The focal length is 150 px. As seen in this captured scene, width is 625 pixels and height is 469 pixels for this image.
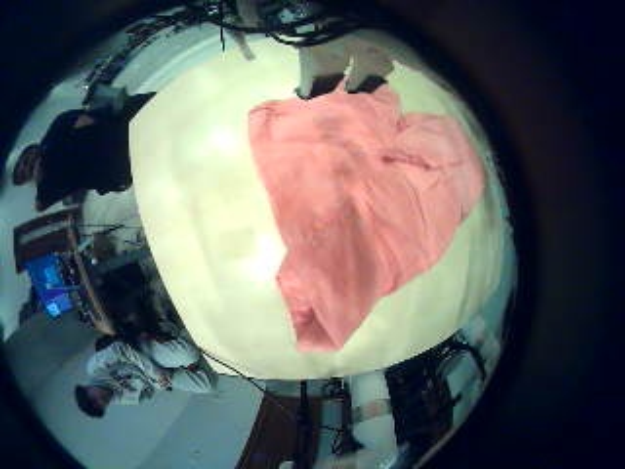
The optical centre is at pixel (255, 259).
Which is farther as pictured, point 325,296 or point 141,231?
point 141,231

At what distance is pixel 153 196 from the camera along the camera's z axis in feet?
0.807

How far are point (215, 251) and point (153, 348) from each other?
110.5 centimetres

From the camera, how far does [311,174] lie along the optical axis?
0.441ft

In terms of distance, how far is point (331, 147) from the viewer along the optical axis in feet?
0.419

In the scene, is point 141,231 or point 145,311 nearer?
point 141,231

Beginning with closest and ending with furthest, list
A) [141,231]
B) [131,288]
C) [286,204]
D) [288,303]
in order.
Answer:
1. [286,204]
2. [288,303]
3. [141,231]
4. [131,288]

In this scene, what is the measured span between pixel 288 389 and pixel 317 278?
0.791 metres

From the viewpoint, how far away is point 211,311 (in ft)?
0.938

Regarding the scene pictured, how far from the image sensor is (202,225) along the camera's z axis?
0.231 meters

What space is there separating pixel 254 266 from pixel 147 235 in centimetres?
25.9

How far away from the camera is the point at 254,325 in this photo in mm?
263

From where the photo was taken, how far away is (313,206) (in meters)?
0.126

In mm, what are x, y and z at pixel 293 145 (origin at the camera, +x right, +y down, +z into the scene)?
(45, -134, 140)

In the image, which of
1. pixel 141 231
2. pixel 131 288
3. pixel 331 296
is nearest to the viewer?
pixel 331 296

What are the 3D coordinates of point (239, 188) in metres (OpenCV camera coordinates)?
(-0.023, -0.103, 0.196)

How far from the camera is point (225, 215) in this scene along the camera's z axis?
21.4cm

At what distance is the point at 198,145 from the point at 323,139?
18.9 centimetres

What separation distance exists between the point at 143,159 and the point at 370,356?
641 mm

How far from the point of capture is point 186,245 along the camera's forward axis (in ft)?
0.833

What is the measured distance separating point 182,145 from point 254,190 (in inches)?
6.47

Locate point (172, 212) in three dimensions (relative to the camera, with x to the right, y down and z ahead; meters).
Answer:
(-0.153, -0.089, 0.241)

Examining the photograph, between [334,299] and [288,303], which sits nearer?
[334,299]
